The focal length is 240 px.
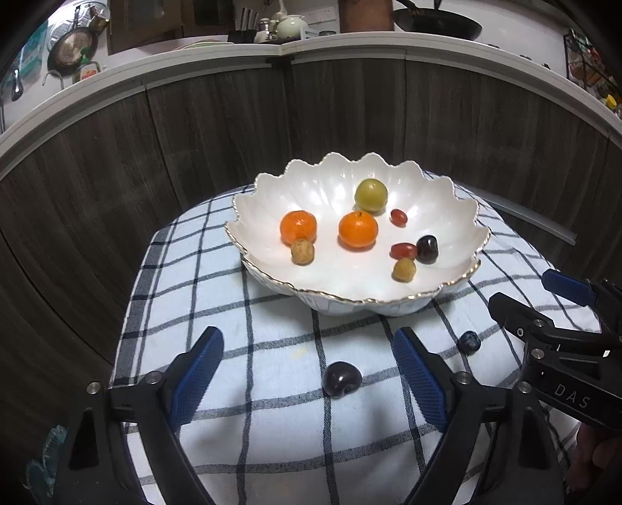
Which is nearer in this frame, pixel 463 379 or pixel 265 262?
pixel 463 379

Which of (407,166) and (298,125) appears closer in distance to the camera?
(407,166)

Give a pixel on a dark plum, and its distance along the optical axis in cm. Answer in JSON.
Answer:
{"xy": [342, 380], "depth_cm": 15.1}

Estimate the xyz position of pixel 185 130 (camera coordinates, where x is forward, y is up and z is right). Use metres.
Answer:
(0.430, 0.304, -0.279)

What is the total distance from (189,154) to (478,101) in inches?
27.31

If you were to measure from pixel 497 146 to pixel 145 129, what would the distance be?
0.79 metres

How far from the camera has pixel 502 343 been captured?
0.16 m

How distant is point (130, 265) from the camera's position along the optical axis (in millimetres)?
431

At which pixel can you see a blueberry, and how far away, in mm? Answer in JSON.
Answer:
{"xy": [469, 343], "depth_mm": 162}

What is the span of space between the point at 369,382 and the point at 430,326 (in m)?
0.08

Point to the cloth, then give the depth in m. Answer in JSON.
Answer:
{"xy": [218, 272], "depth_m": 0.268}

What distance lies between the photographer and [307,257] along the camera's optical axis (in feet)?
0.83

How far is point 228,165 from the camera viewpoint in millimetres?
578

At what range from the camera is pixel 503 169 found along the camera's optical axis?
0.41 metres

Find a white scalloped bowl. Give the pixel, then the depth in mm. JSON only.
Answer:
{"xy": [366, 301], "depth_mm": 154}

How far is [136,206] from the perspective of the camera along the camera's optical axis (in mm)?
403

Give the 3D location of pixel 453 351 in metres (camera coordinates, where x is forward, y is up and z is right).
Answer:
(0.170, -0.076, 0.127)

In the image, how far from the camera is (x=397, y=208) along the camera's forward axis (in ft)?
1.06

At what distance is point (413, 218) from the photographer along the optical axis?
0.30 m

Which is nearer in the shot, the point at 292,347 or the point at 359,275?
the point at 292,347

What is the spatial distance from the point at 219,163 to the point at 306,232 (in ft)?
1.40
